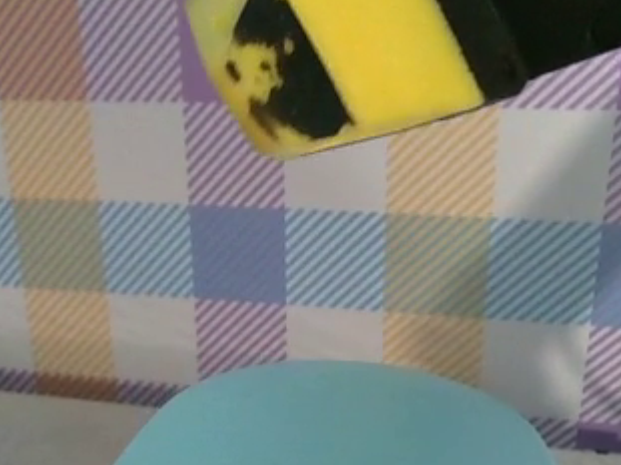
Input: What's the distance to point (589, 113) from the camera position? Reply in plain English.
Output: Maybe 61.9 centimeters.
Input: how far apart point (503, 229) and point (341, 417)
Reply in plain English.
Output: That's roughly 59.6 centimeters.
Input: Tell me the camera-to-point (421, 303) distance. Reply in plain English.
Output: 68.3 centimeters from the camera.
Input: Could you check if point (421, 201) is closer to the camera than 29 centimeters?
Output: no
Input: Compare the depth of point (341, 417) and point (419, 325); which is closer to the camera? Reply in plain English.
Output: Point (341, 417) sits closer.
